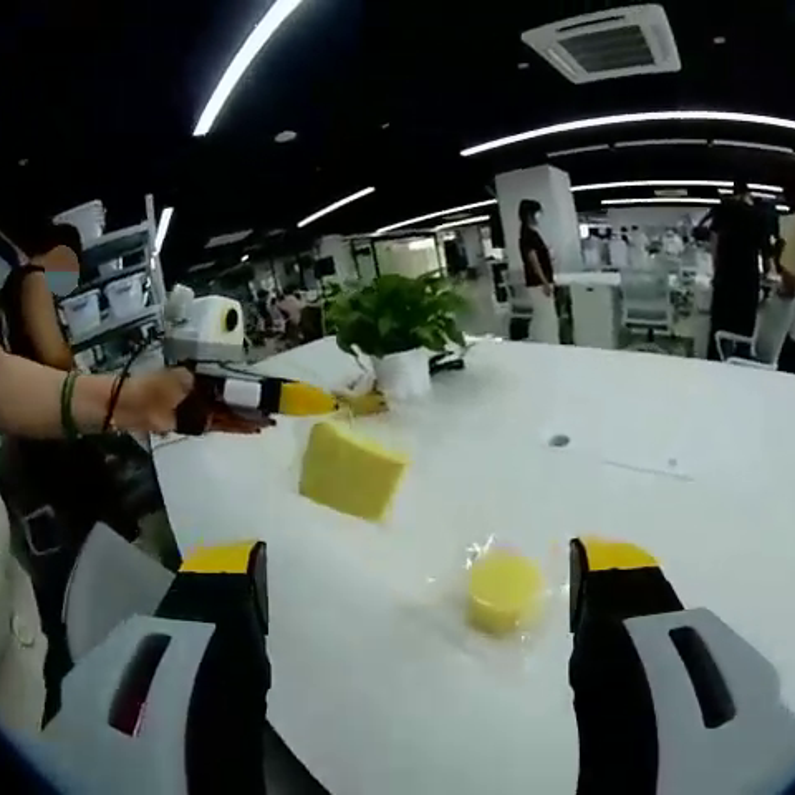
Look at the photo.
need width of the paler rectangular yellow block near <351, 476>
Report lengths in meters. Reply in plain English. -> Around 0.088 m across.
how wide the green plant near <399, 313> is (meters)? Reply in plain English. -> Maybe 0.186 m.
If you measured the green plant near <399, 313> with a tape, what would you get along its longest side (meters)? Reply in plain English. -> 0.347 m end to end.
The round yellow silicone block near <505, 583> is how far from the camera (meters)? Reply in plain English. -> Depth: 0.303 m.
